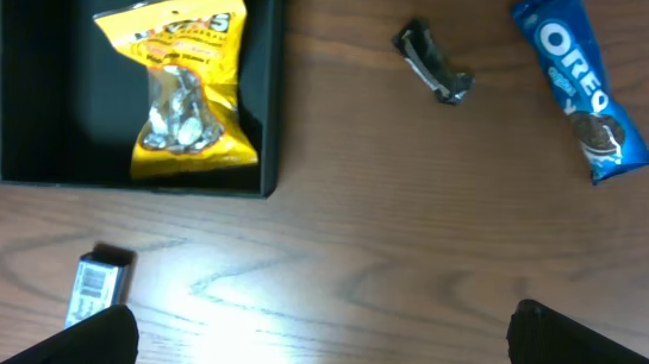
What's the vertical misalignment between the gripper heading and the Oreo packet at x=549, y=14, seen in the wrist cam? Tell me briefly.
A correction of 2.8 inches up.

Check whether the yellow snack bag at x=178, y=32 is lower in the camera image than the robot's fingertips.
No.

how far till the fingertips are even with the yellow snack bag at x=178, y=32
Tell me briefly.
10.0 inches along the approach axis.

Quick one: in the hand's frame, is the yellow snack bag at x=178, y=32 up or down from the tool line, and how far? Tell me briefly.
It's 2.3 inches up in the gripper's frame.

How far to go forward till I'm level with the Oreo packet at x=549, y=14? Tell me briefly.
Looks like 11.4 inches.

